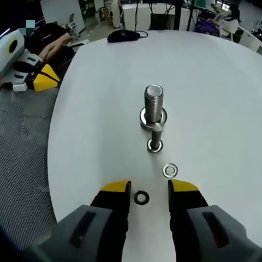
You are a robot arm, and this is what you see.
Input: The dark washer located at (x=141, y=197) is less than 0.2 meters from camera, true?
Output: yes
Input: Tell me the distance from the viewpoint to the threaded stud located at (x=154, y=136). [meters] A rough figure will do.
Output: approx. 0.11 meters
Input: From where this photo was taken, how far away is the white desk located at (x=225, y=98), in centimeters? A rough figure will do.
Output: approx. 17 centimeters
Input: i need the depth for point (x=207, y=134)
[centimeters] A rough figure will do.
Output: approx. 15 centimeters
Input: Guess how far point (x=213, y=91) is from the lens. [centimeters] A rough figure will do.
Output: approx. 17 centimeters
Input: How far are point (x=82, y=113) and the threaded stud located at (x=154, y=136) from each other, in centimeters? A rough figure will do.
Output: approx. 15 centimeters
